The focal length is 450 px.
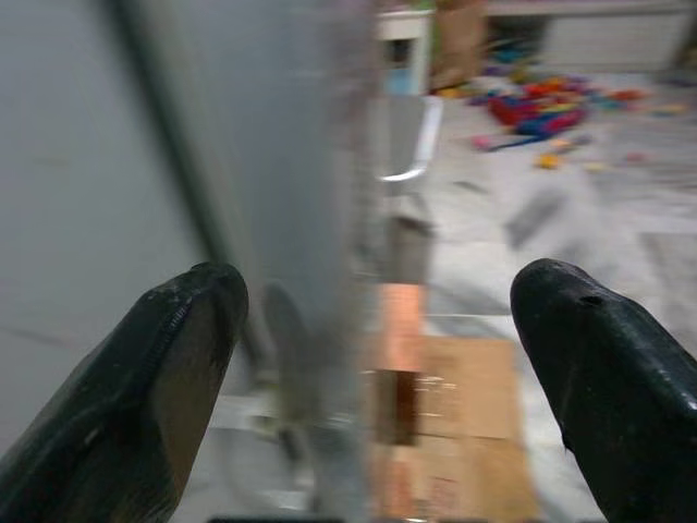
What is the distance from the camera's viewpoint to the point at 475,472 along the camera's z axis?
796 mm

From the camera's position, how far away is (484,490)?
77.7 centimetres

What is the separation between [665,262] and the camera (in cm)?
110.0

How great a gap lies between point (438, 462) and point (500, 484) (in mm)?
112

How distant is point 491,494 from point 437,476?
0.317 ft

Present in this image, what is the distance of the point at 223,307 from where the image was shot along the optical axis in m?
0.09

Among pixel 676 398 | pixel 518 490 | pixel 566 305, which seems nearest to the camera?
pixel 676 398

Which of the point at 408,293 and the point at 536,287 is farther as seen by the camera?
the point at 408,293

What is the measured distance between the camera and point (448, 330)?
3.220 ft

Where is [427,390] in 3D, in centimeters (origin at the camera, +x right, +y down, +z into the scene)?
(15.1, 26.1, 89.2)

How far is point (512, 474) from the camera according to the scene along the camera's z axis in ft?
2.60

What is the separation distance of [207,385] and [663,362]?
7.2cm

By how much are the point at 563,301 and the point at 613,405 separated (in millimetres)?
20

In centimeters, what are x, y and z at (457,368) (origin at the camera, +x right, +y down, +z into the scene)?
(21.9, 22.4, 91.8)

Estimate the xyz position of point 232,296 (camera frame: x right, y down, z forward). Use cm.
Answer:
(-2.5, 0.7, 9.2)

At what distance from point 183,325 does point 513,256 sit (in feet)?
3.79

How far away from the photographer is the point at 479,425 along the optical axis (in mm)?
846

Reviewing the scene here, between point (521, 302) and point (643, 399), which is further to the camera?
point (521, 302)

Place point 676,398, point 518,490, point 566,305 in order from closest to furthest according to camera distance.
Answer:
point 676,398, point 566,305, point 518,490

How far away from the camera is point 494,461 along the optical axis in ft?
2.65

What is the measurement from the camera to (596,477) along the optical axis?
0.07 metres

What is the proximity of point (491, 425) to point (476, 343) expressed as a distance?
6.87 inches

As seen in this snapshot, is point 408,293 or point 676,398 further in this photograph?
point 408,293
